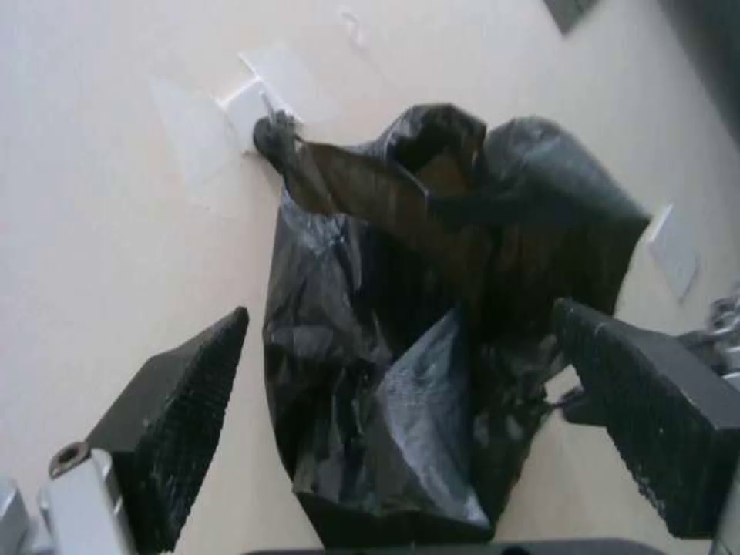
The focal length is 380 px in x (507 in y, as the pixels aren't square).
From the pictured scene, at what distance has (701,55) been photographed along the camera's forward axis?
54.6cm

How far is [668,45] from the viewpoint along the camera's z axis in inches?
21.49

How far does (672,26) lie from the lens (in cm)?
52.6

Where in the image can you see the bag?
[432, 324]
